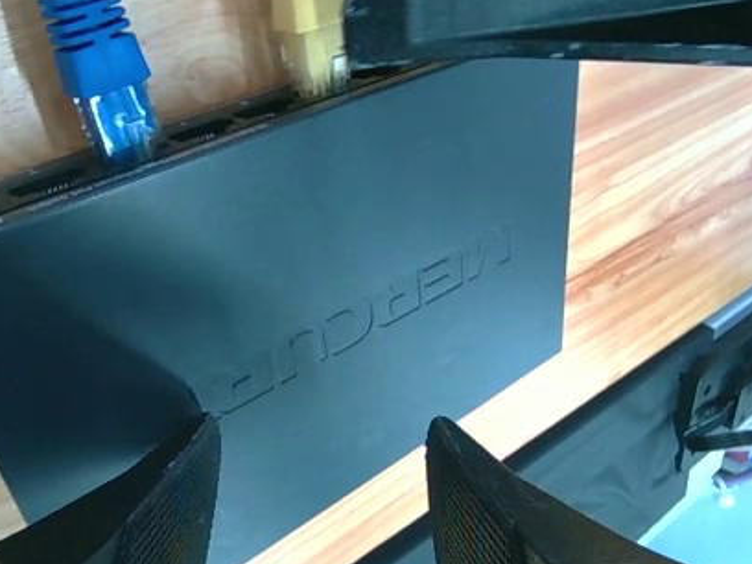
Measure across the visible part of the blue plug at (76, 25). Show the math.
Physical size ≈ 1.3 cm
Edges: (48, 36), (123, 7)
Size in pixels = √((123 − 48)² + (36 − 7)²) = 80 px
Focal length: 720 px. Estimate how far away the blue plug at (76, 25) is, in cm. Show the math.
Distance = focal length × physical size / size in pixels = 720 × 1.3 / 80 = 11.7 cm
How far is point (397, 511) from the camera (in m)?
0.251
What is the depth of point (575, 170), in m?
0.237
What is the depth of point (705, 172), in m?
0.291
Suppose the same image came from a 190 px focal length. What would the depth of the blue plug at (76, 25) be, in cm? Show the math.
Distance = focal length × physical size / size in pixels = 190 × 1.3 / 80 = 3.1 cm
